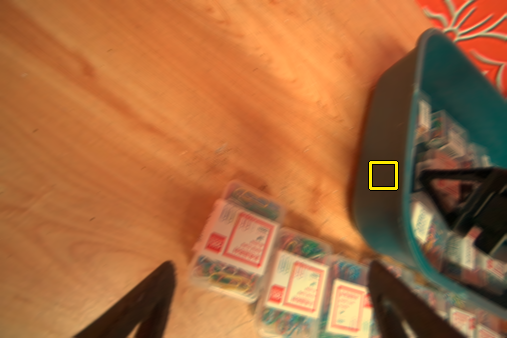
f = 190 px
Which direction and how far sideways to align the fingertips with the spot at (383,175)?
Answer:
Laterally, the spot at (383,175) lies away from the gripper tips by 10.1 cm right.
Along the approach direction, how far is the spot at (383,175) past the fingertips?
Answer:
The axial distance from the jaws to the spot at (383,175) is 8.5 cm.
